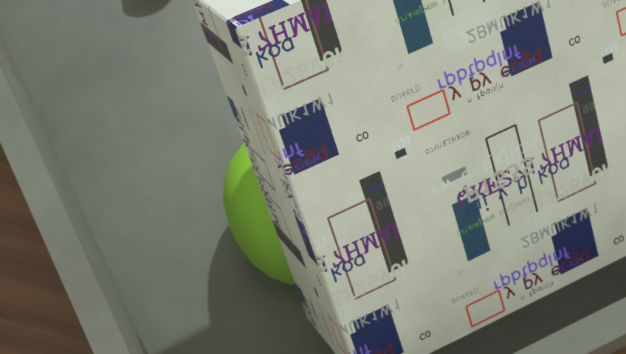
Along the camera's viewing axis, pixel (454, 77) is 0.473 meters out.
The camera depth at pixel (625, 242) is 0.528 meters.
The z-distance from the camera to pixel (279, 147) is 0.457 meters.
In the real scene, pixel (33, 65) and pixel (454, 77) are separated by 0.261 meters, point to point.
Ranking pixel (223, 95) and pixel (432, 184) by depth, the farther comes out as pixel (223, 95).
By my estimate, pixel (33, 65) is 0.644 meters from the camera.
Seen from the camera, pixel (196, 93) lies at a depth of 0.639 meters.
